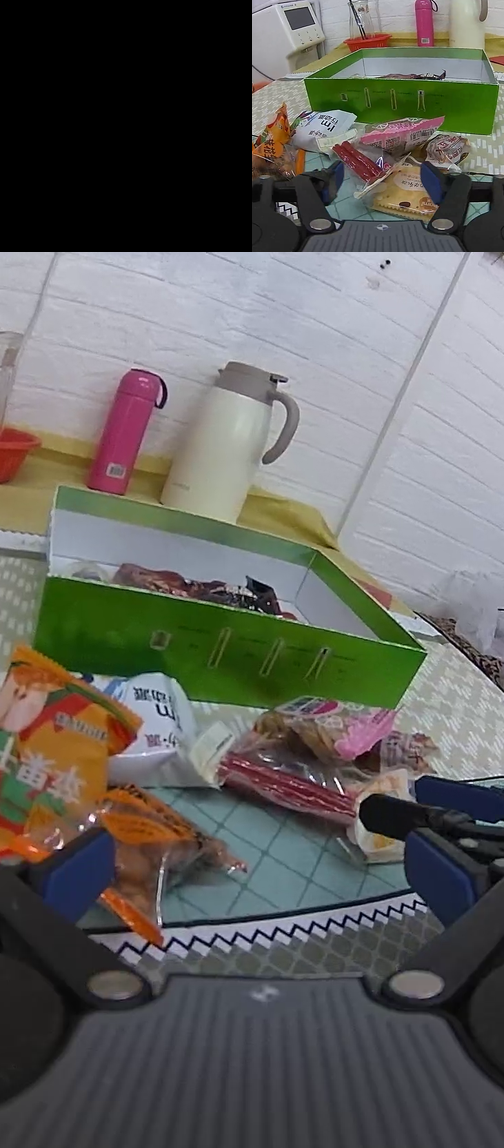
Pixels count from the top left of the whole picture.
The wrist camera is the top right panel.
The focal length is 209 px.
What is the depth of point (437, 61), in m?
0.423
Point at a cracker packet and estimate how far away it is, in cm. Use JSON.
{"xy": [405, 197], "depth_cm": 16.5}
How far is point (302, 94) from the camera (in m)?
0.453
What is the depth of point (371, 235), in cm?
5.1
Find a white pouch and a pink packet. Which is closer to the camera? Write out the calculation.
White pouch: at (324, 131), depth ≈ 25.2 cm
Pink packet: at (399, 135), depth ≈ 18.7 cm
Compare the depths: 18.7 < 25.2
Closer: pink packet
